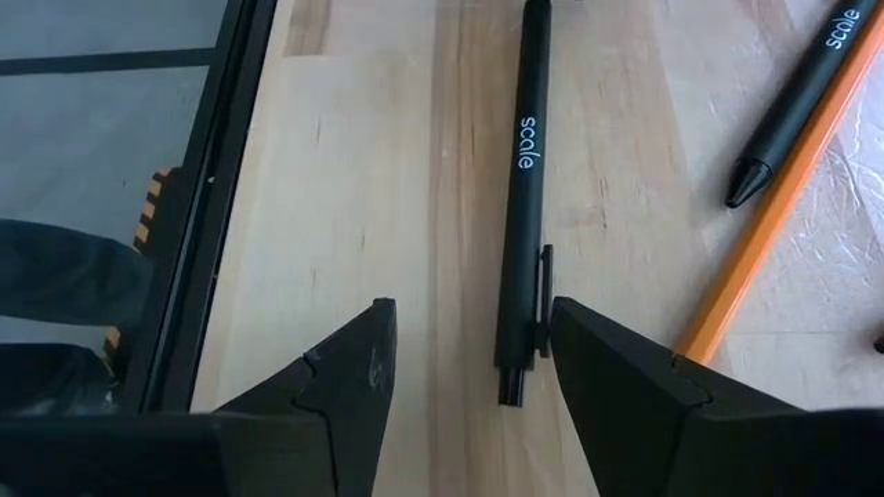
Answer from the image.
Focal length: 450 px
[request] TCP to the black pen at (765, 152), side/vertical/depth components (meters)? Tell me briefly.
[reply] Estimate: 0.081 m to the right, 0.037 m up and 0.032 m forward.
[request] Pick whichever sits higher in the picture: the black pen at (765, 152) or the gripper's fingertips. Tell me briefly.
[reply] In the picture, the black pen at (765, 152) appears higher than the gripper's fingertips.
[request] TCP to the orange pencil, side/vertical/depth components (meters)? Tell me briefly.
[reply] Estimate: 0.062 m to the right, 0.002 m up and 0.007 m forward.
